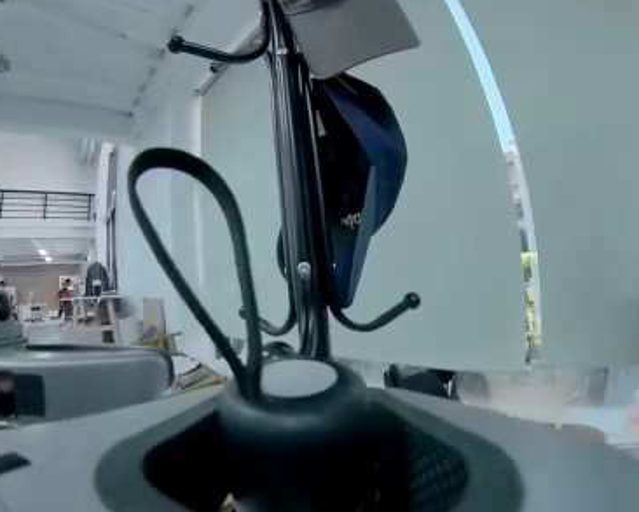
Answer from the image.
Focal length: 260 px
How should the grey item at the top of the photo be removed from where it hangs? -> Lift it gently clear of its support before drawing it away, so that the stand is not tipped.
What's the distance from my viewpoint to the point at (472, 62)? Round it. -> 64 centimeters.
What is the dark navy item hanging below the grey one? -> A cap
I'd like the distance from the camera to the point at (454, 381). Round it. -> 73 centimeters.
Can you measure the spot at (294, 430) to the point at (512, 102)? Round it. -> 89 centimeters.
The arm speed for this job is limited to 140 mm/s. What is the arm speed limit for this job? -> The arm speed limit for this job is 140 mm/s.
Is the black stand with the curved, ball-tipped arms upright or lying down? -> Upright
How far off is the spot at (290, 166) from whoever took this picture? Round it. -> 24 centimeters.
